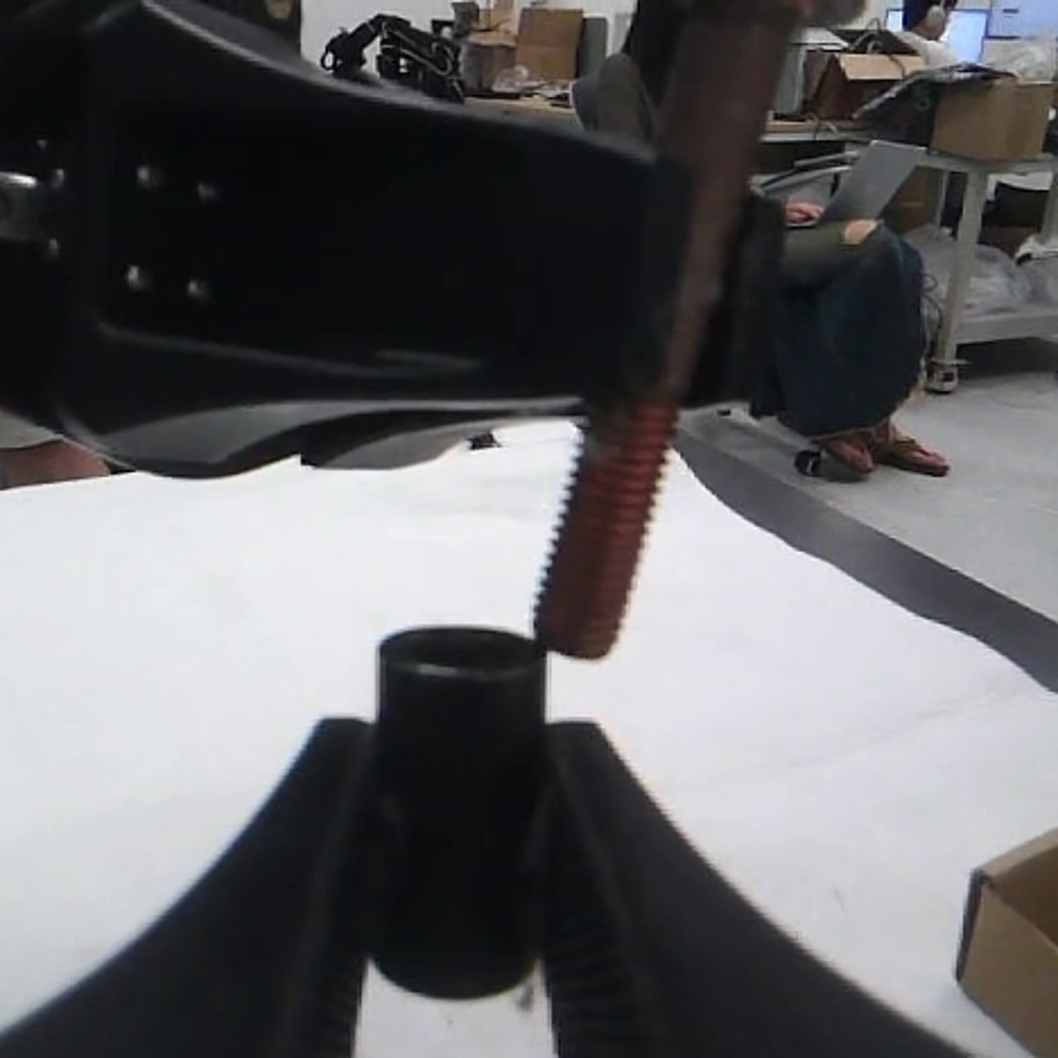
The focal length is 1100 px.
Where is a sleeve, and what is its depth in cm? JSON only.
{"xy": [462, 681], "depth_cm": 10.4}
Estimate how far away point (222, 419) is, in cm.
13.2
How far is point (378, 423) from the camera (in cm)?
15.1
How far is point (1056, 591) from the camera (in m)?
2.207
